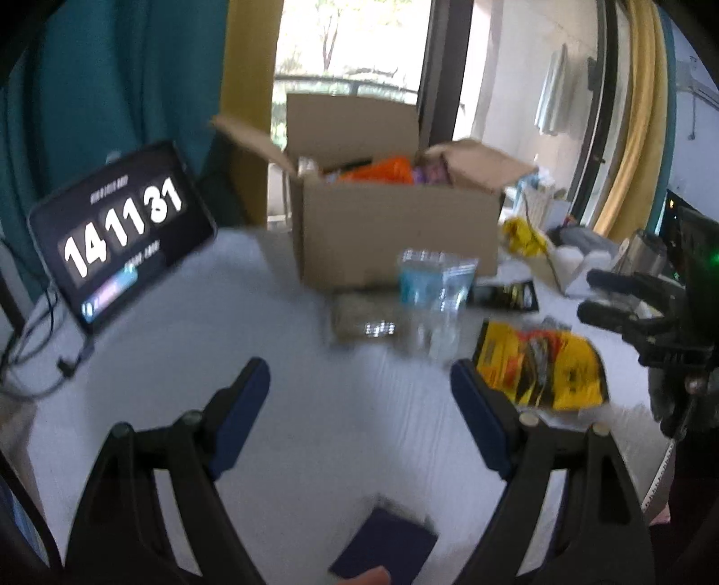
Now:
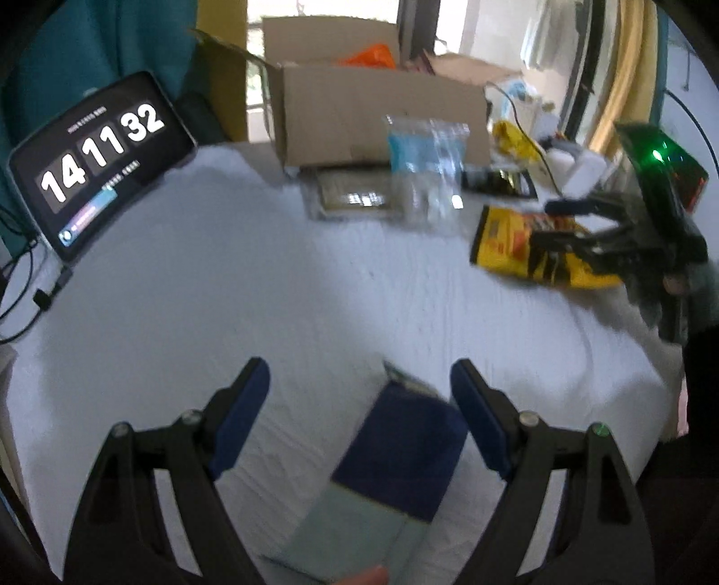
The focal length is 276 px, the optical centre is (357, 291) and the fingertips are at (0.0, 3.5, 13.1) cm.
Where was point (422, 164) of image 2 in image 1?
[429, 300]
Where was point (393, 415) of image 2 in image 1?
[379, 532]
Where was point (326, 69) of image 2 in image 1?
[345, 186]
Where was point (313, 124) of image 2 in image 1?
[330, 248]
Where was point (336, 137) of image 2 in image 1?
[351, 261]
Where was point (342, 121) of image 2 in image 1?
[358, 244]
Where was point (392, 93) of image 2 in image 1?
[408, 213]
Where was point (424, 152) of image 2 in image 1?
[432, 288]
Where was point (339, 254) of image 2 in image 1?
[346, 385]
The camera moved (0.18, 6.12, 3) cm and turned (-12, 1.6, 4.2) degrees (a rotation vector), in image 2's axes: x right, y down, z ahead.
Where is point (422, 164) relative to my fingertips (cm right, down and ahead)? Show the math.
In image 1: (429, 300)
Lens distortion: too large to triangulate
Estimated depth: about 20.8 cm
Right of the camera: about 5.5 cm
Down from the camera: about -10.6 cm
Offset = (right, down, depth) - fingertips = (5.5, -10.6, 20.8) - (0.0, 3.5, 13.1) = (5.5, -14.1, 7.7) cm
If I closed now, would that point be between the fingertips? no
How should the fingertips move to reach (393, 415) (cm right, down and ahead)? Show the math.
In image 1: (379, 532)
Lens distortion: too large to triangulate
Estimated depth: about 12.0 cm
Right of the camera: about 1.7 cm
Down from the camera: about 5.9 cm
Offset = (right, down, depth) - fingertips = (1.7, 5.9, 12.0) - (0.0, 3.5, 13.1) = (1.7, 2.4, -1.1) cm
If I closed now, would that point be between the fingertips? no
